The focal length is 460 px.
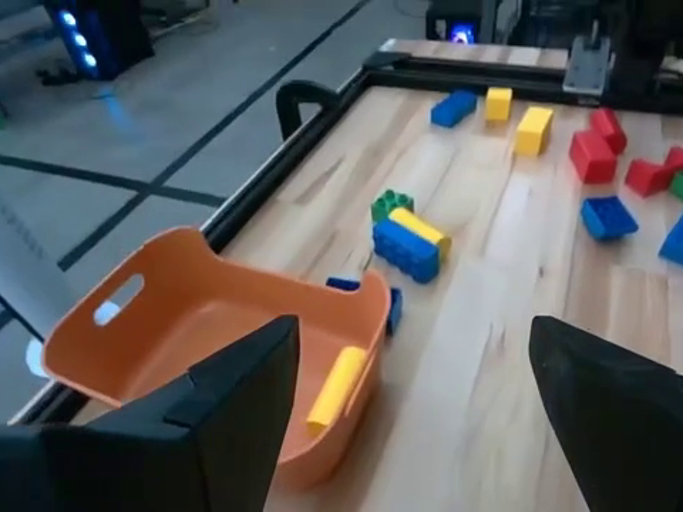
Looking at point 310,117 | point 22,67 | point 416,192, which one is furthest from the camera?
point 22,67

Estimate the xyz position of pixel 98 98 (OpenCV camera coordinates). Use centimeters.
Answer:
(-149.8, -97.6, 296.9)

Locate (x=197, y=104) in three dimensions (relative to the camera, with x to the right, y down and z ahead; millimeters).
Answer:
(-830, -879, 2743)

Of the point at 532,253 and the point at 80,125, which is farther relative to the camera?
the point at 80,125

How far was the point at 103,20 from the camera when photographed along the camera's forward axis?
297.9 cm

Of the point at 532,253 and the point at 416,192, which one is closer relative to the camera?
the point at 532,253

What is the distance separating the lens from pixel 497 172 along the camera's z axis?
0.511 meters

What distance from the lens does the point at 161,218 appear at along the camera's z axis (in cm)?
198.7

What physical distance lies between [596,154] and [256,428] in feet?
1.627

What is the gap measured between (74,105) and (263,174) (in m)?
2.967

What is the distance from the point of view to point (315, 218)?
49.4 centimetres

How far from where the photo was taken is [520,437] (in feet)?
0.970

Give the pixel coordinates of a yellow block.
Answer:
[336, 390]

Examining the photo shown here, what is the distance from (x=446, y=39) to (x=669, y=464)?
2.269 meters

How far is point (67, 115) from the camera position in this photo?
2.849m

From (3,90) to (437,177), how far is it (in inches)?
138.42

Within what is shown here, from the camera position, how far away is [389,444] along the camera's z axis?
12.05 inches

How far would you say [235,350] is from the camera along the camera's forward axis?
0.086m
